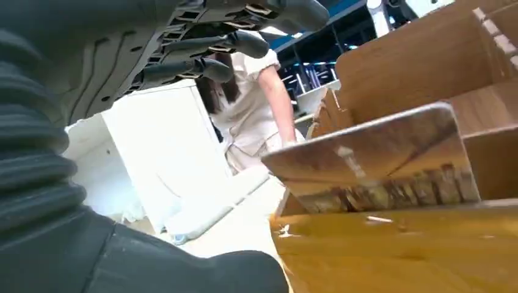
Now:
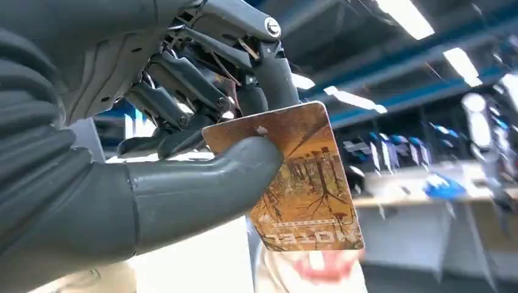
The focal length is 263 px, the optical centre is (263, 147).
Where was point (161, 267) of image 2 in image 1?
[146, 154]
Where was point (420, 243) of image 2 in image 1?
hidden
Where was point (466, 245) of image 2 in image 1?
hidden
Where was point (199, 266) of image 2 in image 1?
[179, 151]
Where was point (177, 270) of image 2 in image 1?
[161, 156]
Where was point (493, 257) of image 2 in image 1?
hidden
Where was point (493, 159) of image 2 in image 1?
hidden
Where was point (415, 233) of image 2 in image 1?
hidden
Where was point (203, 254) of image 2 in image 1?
[179, 141]
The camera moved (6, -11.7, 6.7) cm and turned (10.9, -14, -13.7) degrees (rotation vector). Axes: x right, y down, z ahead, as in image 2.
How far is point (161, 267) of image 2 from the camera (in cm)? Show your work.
Same point in image 1: (146, 154)
Lens distortion: small
Corrected for the turn = (146, 154) rotated by (-10.9, 14, 13.7) degrees = (211, 183)
Disparity in y = 183 - 267 = -84 px
Pixels from centre = 183 - 147 = 36 px
Depth = (focal length · move down - pixels from centre · move ahead) / disparity = (263 · (-11.7) - 36 · 6.7) / (-84) = (-3077.1 - 241.2) / (-84) = -3318.3 / (-84) = 39.5 cm
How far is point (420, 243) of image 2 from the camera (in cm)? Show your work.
Same point in image 1: hidden, so can't triangulate
Estimated depth ≈ 214.2 cm
